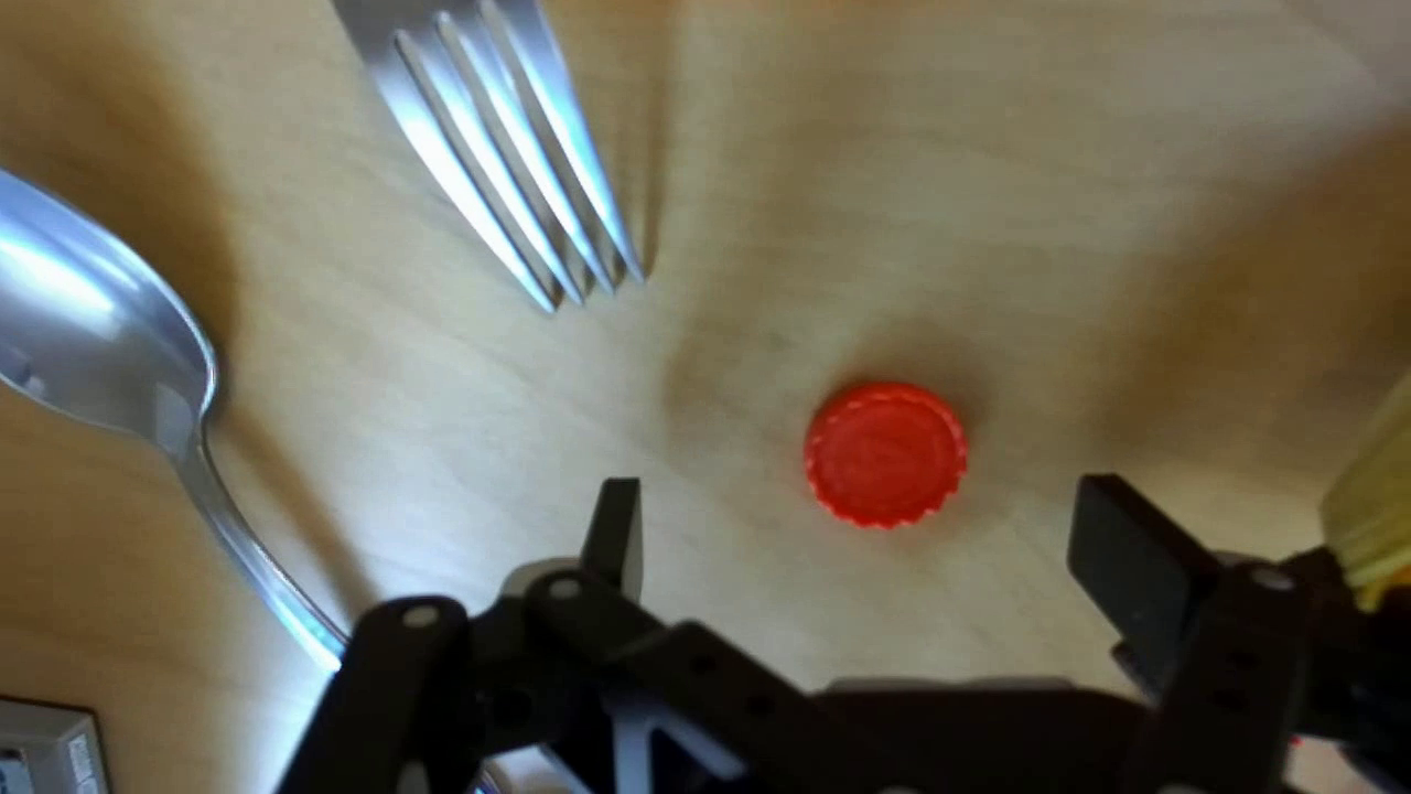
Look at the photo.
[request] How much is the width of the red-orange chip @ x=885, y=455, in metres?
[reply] That'd be about 0.033m.
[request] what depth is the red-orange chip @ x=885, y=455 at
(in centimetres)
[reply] The depth is 16.3cm.
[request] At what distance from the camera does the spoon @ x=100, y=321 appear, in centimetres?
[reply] It's about 14.9cm away.
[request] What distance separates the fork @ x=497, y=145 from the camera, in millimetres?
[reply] Roughly 132mm from the viewpoint.
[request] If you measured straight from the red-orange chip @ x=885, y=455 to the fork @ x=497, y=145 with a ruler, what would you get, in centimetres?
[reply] Roughly 9.3cm.
